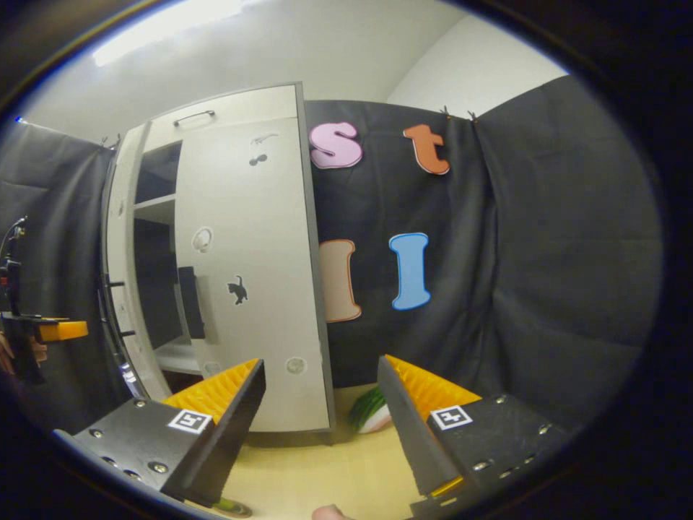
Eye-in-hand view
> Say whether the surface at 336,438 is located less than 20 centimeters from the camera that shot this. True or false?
false
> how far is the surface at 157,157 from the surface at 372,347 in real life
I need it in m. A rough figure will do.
1.03 meters
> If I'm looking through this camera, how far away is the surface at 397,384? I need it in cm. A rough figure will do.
11 centimeters
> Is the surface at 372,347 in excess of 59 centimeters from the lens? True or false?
true
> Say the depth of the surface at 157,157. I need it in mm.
415 millimeters
